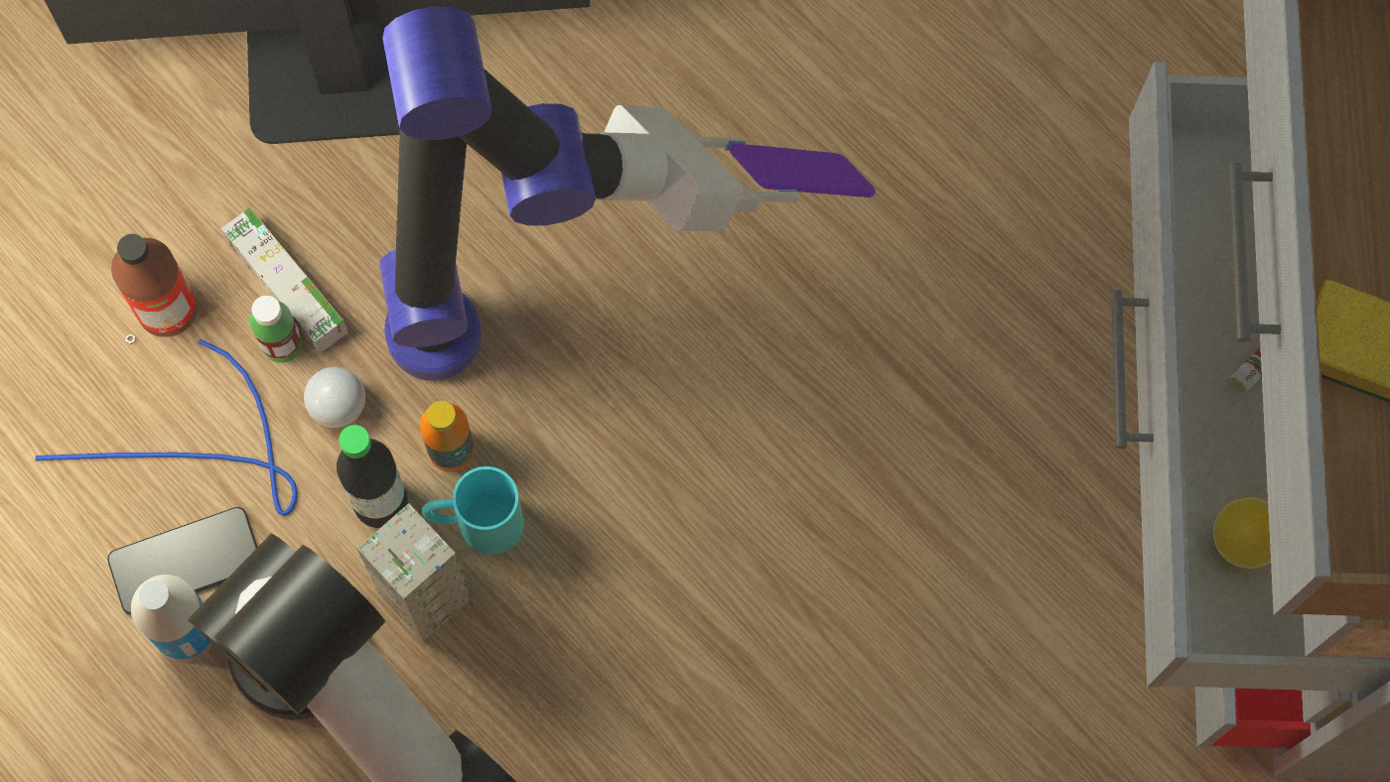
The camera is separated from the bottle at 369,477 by 2.43 m.
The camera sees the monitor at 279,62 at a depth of 2.74 m.
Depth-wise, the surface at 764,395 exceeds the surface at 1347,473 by 0.68 m.
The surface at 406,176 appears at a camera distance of 2.19 m.
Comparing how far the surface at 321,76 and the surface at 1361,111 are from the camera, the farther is the surface at 321,76.
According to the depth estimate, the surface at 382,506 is 2.51 m from the camera.
